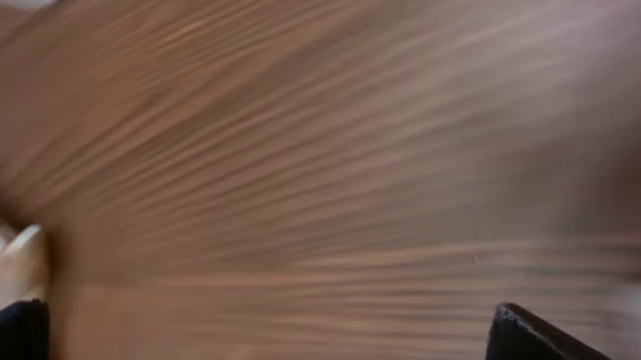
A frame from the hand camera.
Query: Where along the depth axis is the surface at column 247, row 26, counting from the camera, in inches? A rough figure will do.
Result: The surface at column 247, row 26 lies at roughly 11 inches from the camera.
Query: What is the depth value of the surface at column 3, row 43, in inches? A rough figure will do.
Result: Measured from the camera, the surface at column 3, row 43 is 15 inches away.
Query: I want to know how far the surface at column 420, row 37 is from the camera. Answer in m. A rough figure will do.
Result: Measured from the camera, the surface at column 420, row 37 is 0.24 meters away.
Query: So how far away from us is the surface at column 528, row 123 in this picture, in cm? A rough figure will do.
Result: Measured from the camera, the surface at column 528, row 123 is 23 centimeters away.
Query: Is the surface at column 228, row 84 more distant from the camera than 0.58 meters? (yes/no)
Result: No
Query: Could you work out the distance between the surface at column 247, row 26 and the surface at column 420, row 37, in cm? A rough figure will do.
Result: The distance of the surface at column 247, row 26 from the surface at column 420, row 37 is about 10 centimeters.
